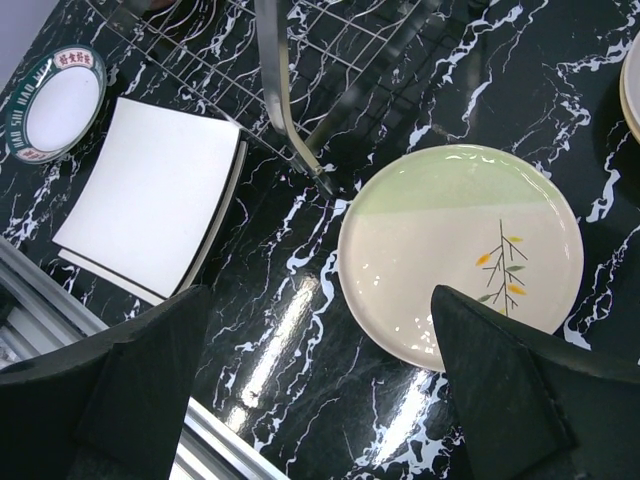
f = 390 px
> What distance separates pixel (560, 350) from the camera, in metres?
~0.083 metres
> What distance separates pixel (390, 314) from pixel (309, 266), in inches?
~3.9 inches
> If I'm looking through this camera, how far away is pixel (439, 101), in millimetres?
~409 millimetres
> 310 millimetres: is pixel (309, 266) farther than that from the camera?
Yep
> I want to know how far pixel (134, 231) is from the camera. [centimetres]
~46.2 centimetres
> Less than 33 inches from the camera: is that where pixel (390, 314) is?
Yep
